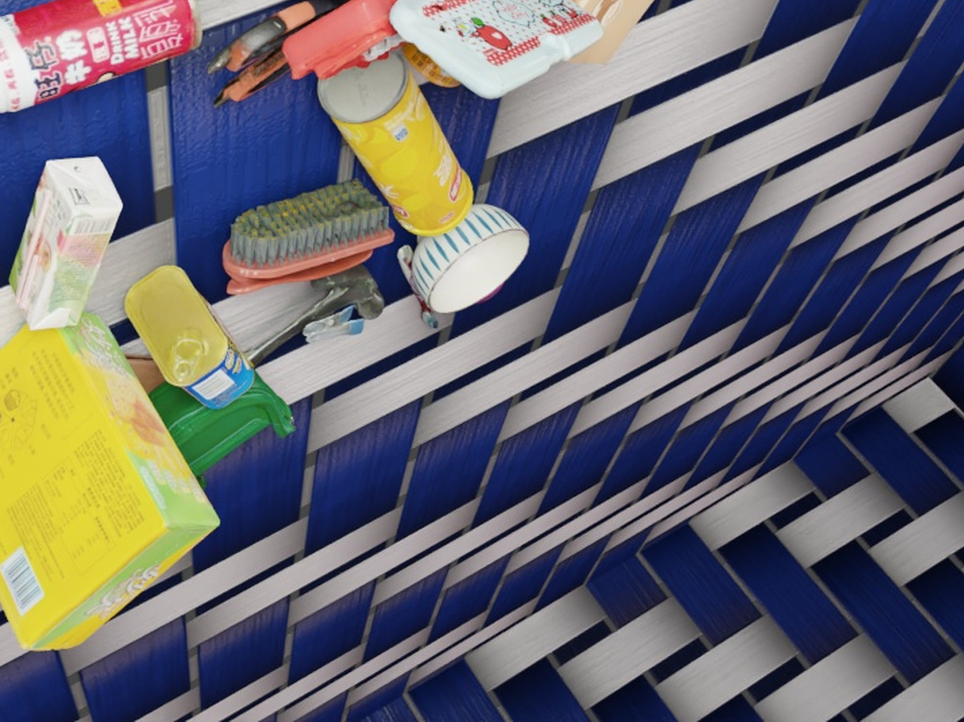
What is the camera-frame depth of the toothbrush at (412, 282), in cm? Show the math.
Edges: (401, 246), (433, 329)
Real size across the line of sight ~ 9.0 cm
Apparent size = sqrt((433 - 401)**2 + (329 - 246)**2) = 89 px
Focal length ~ 1240 px
Distance = focal length * real size / apparent size = 1240 * 9.0 / 89 = 125.4 cm
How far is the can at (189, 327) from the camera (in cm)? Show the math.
Edges: (141, 278), (228, 404)
Real size across the line of sight ~ 12.4 cm
Apparent size = sqrt((228 - 141)**2 + (404 - 278)**2) = 153 px
Distance = focal length * real size / apparent size = 1240 * 12.4 / 153 = 100.5 cm
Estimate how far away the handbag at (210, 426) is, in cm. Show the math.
Edges: (173, 440), (275, 392)
Real size across the line of sight ~ 10.0 cm
Apparent size = sqrt((275 - 173)**2 + (440 - 392)**2) = 113 px
Distance = focal length * real size / apparent size = 1240 * 10.0 / 113 = 109.7 cm
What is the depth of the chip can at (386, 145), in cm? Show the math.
Edges: (349, 68), (448, 231)
Real size across the line of sight ~ 15.1 cm
Apparent size = sqrt((448 - 349)**2 + (231 - 68)**2) = 191 px
Distance = focal length * real size / apparent size = 1240 * 15.1 / 191 = 98.0 cm
